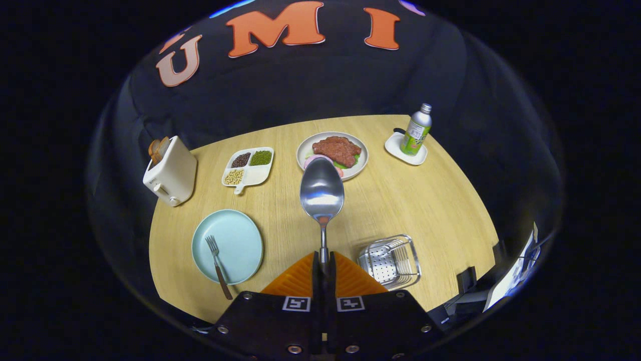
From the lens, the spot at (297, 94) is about 56 centimeters away.
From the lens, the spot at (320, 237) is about 34 centimeters away.
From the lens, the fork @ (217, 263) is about 29 centimeters away.
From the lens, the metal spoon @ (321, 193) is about 15 centimeters away.
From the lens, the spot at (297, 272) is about 10 centimeters away.
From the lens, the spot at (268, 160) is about 49 centimeters away.
